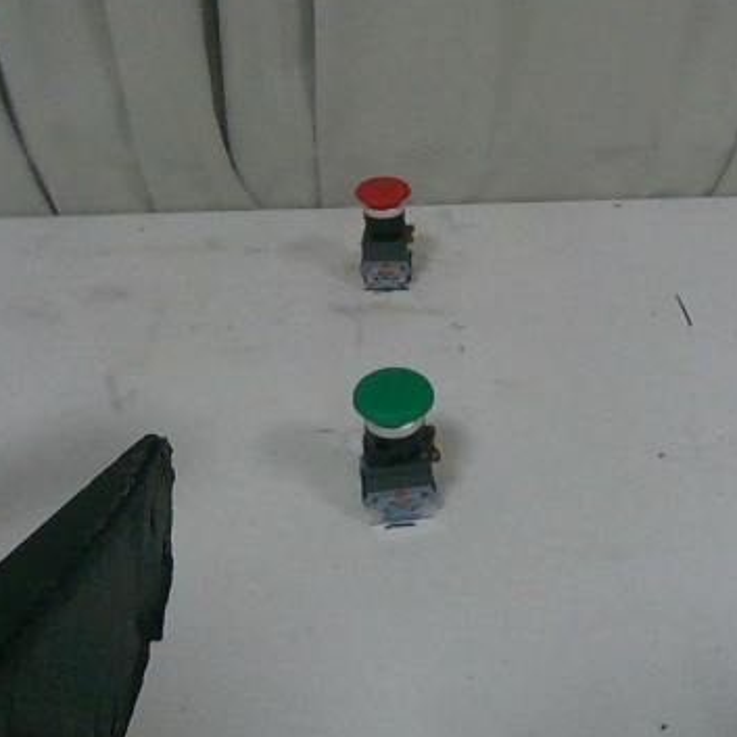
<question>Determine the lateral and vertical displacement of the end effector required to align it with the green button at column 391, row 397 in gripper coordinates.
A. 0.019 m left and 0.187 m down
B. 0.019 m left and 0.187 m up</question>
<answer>A</answer>
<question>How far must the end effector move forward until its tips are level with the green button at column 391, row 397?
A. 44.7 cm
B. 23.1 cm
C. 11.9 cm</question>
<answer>B</answer>
